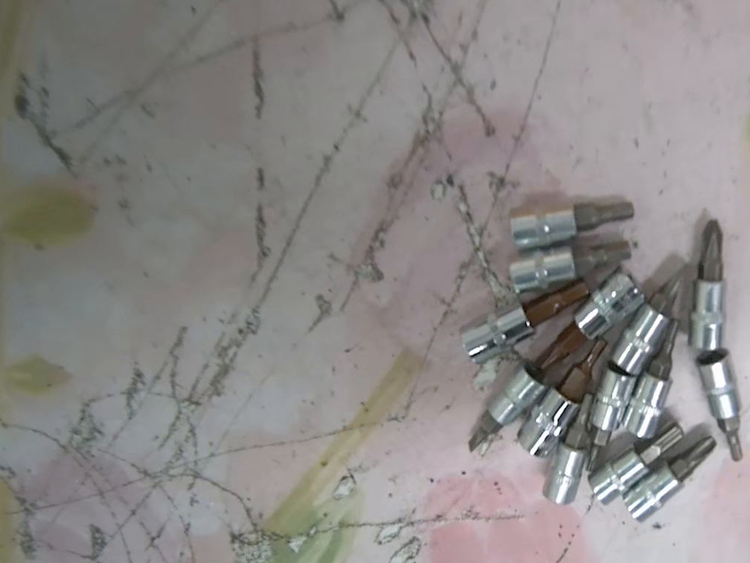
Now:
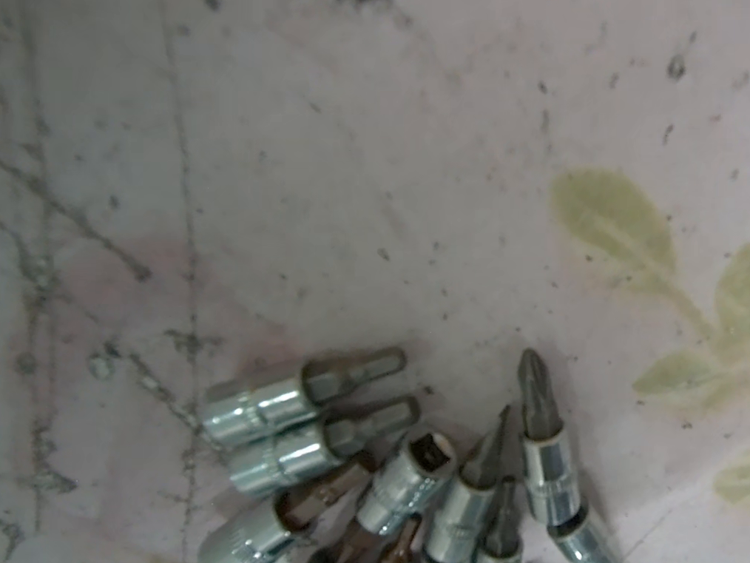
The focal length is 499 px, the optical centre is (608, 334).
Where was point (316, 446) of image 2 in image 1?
[568, 256]
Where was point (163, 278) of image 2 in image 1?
[501, 136]
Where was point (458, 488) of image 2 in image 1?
[648, 310]
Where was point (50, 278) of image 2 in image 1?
[436, 126]
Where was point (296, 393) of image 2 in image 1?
[571, 213]
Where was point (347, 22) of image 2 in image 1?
[657, 3]
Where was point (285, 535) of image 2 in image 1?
[525, 322]
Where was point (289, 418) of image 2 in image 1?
[562, 229]
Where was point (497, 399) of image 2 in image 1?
[677, 260]
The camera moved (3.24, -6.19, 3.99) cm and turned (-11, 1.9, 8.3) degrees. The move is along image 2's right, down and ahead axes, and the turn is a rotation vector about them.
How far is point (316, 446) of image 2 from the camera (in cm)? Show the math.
In image 1: (568, 256)
Lens distortion: small
Without the rotation = (568, 256) rotated by (11, -1.9, -8.3) degrees = (530, 162)
Parallax in y = 162 - 446 = -284 px
Pixels from centre = 162 - 334 = -172 px
Depth = (focal length · move down - pixels from centre · move ahead) / parallax = (499 · (-6.19) - (-172) · 3.99) / (-284) = (-3088.81 - (-686.28)) / (-284) = -2402.53 / (-284) = 8.5 cm
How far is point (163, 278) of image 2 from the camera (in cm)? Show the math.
In image 1: (501, 136)
Lens distortion: small, but non-square pixels can throw off triangulation
Estimated depth ≈ 8.4 cm
